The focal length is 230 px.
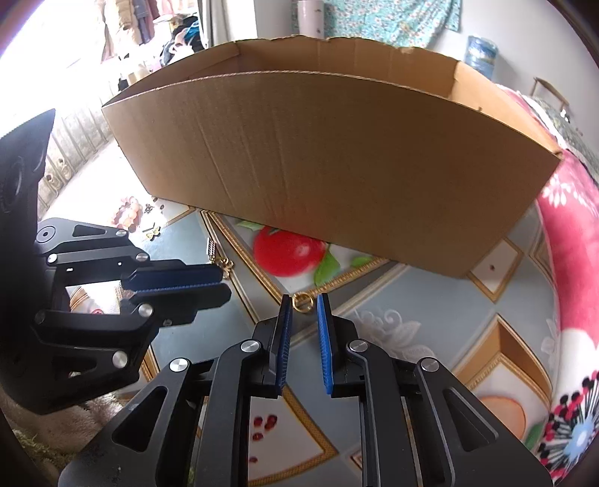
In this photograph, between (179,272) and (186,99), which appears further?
(179,272)

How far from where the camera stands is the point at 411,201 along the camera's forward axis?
0.10 metres

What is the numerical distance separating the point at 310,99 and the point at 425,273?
0.13 metres

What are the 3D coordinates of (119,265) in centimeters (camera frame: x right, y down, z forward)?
(-10.3, 1.1, 9.6)

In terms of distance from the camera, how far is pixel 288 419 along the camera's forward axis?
0.10m

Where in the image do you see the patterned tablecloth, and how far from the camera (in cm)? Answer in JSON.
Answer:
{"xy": [431, 300], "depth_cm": 13.0}

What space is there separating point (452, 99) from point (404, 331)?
25.3 centimetres

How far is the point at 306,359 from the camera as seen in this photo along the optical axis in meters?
0.12

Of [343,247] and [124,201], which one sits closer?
[343,247]

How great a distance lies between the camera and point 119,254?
9.6 centimetres

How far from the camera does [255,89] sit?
0.247 feet

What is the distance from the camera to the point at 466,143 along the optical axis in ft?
0.21

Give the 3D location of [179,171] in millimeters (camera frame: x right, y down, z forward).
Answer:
(-92, -54, 143)

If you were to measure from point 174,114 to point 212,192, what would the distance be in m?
0.07

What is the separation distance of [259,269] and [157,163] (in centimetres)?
11.5

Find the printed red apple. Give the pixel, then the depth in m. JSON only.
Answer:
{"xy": [288, 253], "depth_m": 0.155}

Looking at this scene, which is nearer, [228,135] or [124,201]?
[228,135]

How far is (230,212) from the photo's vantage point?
16.7 centimetres

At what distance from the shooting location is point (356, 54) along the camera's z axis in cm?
19.7
